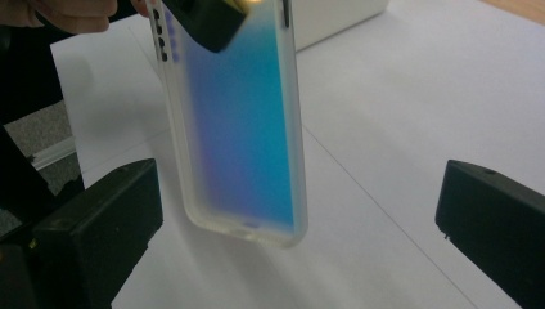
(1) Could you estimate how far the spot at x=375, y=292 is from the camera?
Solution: 182mm.
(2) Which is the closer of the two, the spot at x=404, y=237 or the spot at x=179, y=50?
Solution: The spot at x=179, y=50.
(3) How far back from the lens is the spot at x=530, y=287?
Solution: 64mm.
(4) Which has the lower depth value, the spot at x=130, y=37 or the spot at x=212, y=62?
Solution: The spot at x=212, y=62.
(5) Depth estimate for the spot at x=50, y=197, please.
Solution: 430mm.
